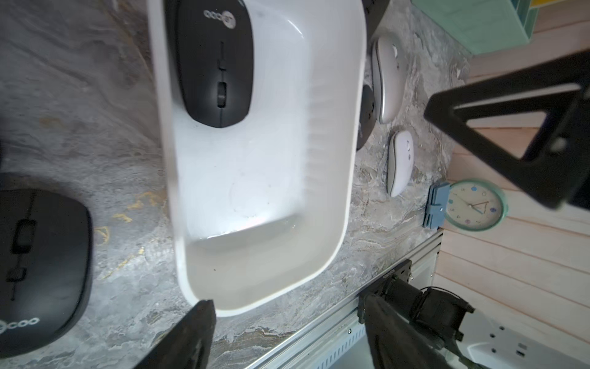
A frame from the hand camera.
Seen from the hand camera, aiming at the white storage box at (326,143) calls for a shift up.
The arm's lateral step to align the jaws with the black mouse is 5.2 centimetres left.
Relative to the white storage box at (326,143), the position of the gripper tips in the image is lower.
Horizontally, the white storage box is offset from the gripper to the right.
